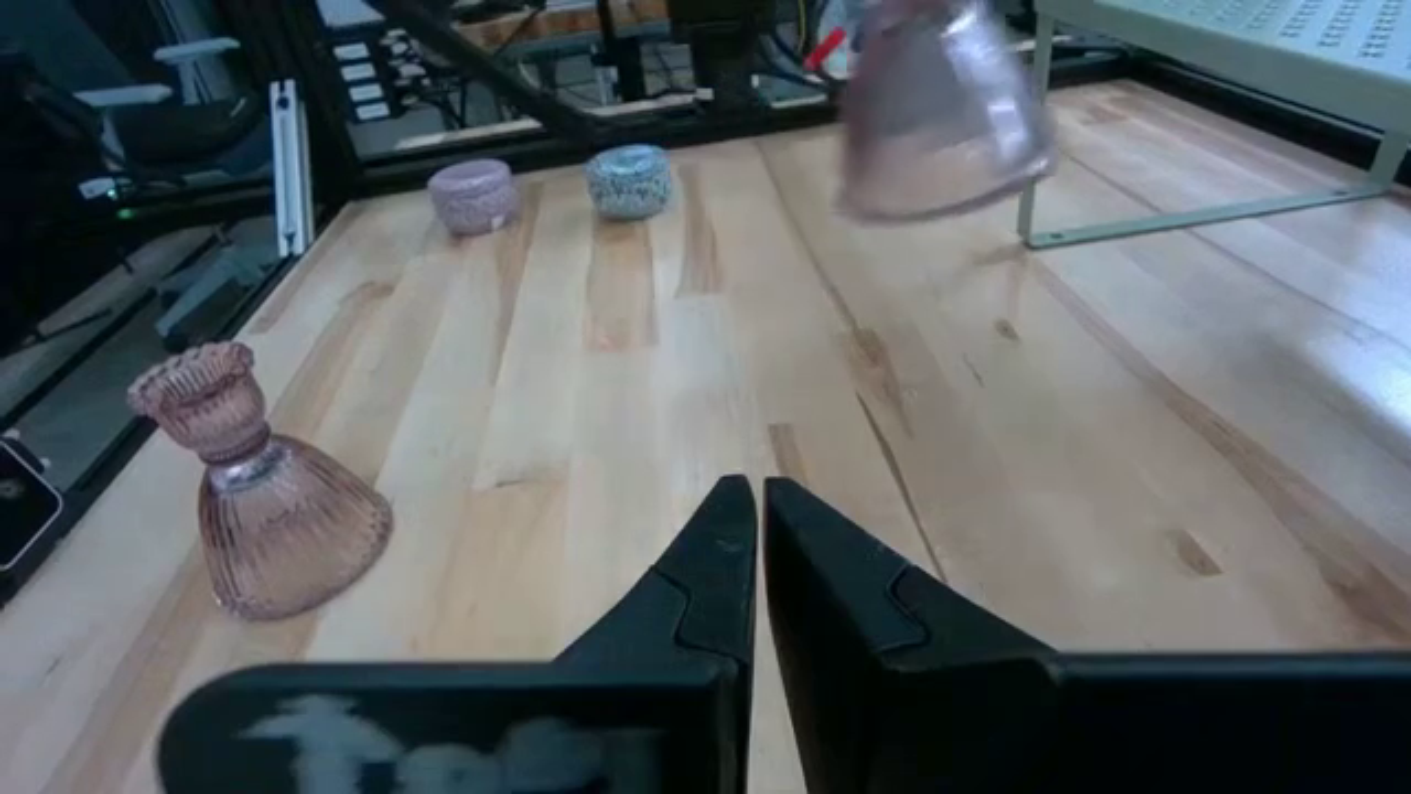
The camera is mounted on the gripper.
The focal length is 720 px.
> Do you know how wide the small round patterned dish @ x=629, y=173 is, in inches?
around 2.3 in
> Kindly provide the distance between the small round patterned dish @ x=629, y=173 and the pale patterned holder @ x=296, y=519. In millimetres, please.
around 329 mm
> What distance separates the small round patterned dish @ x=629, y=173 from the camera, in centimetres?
around 50.4 cm
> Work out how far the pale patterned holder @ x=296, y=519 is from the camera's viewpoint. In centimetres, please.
around 26.4 cm
